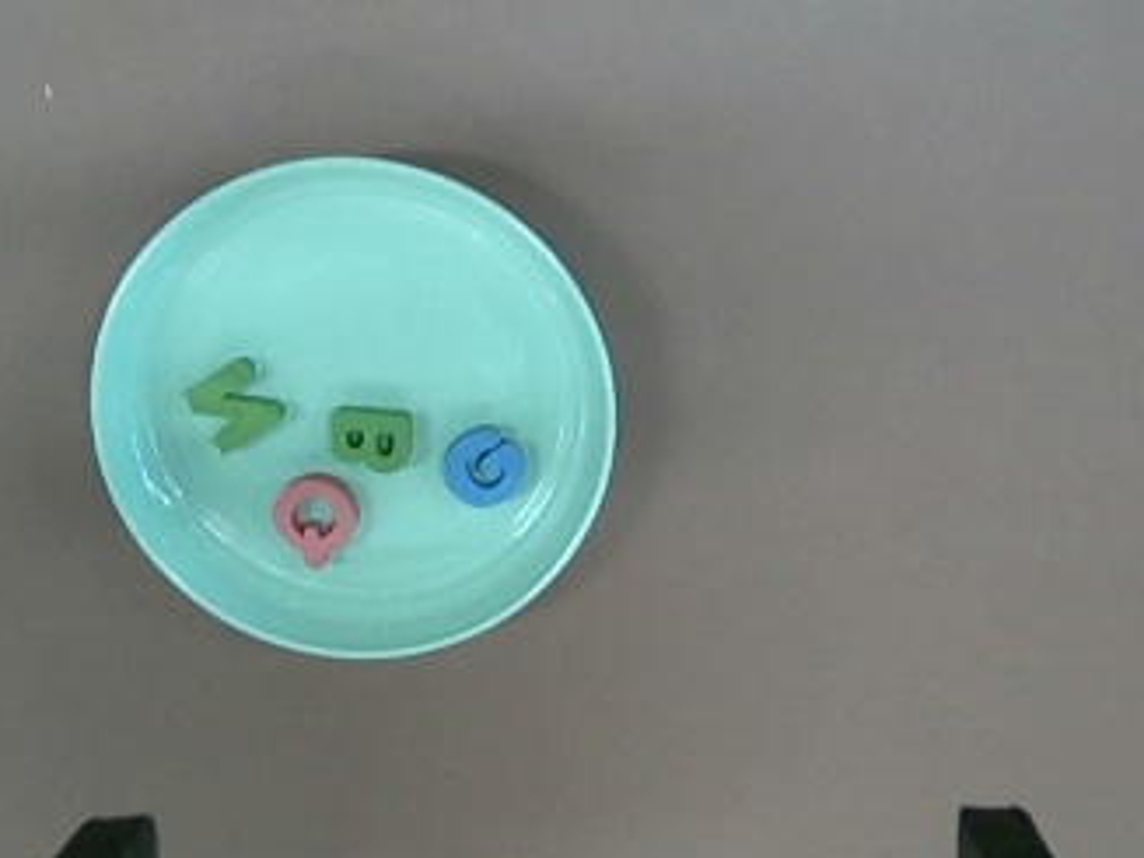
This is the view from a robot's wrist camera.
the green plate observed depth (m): 0.52
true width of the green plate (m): 0.20
